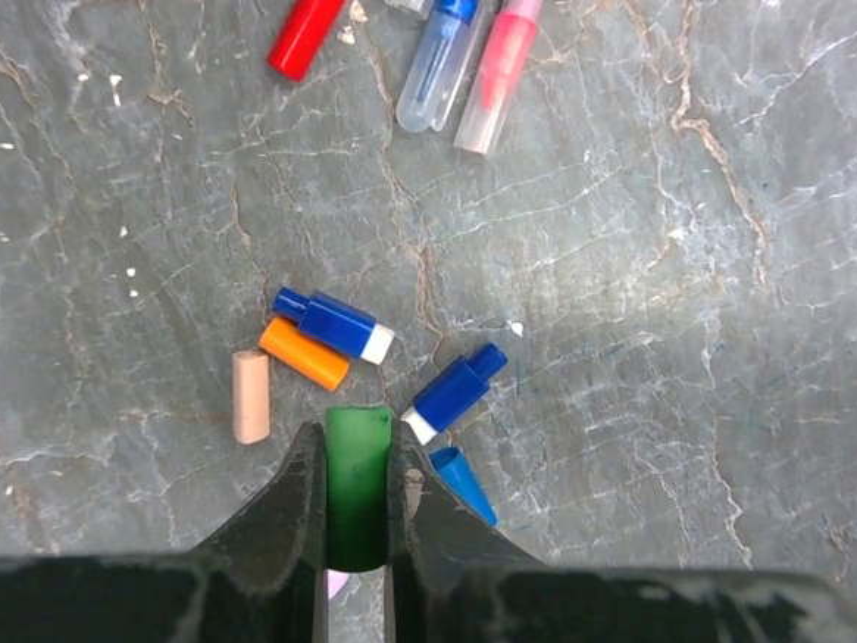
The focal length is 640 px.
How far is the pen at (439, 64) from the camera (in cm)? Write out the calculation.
Actual size ≈ 1.4 cm
Endpoints: (416, 56), (461, 72)
Size in the image = sqrt((461 - 416)^2 + (72 - 56)^2) = 48 px
Distance = focal length * actual size / size in the image = 640 * 1.4 / 48 = 18.7 cm
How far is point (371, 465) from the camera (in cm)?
11.2
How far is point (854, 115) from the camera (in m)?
0.190
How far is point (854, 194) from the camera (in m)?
0.197
